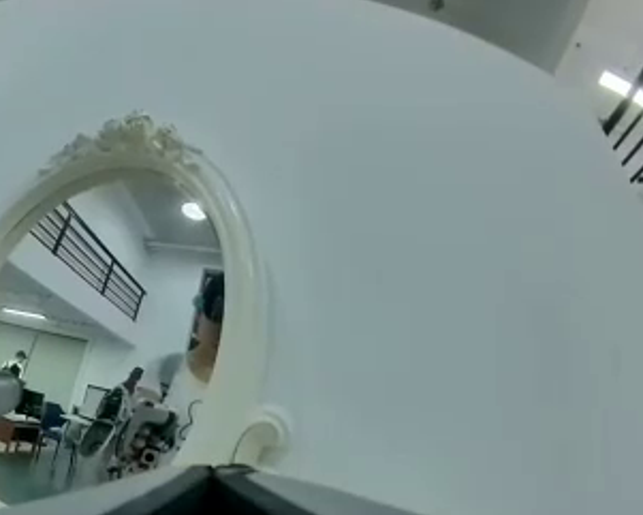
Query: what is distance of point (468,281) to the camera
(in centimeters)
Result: Roughly 43.6 centimeters.
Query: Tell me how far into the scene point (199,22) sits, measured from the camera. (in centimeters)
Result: Roughly 75.0 centimeters.
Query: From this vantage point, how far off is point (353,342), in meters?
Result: Roughly 0.366 meters.
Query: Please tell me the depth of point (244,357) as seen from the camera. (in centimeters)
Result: Roughly 32.6 centimeters.
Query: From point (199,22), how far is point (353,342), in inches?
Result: Roughly 35.3 inches.
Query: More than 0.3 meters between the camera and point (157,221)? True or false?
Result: True.
